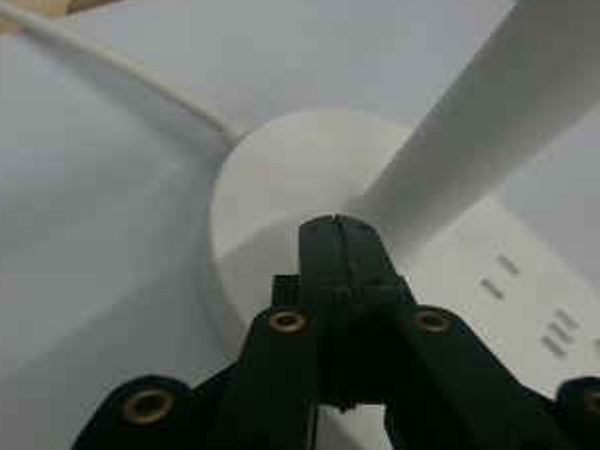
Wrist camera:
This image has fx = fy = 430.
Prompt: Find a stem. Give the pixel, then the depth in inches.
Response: (x=514, y=109), 3.0 inches

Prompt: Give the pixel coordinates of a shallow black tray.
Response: Shallow black tray not found

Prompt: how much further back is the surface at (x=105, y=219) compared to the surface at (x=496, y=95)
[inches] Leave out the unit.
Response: 2.3

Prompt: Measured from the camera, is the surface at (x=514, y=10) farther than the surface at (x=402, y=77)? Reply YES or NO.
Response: NO

